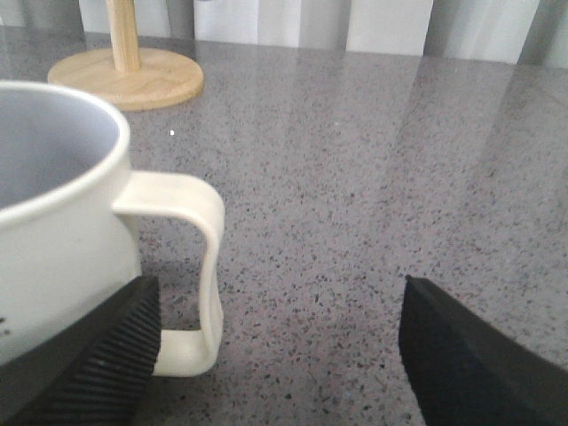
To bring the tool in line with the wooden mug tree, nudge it left.
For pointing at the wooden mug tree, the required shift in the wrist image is up.
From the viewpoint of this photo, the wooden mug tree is 0.38 meters away.
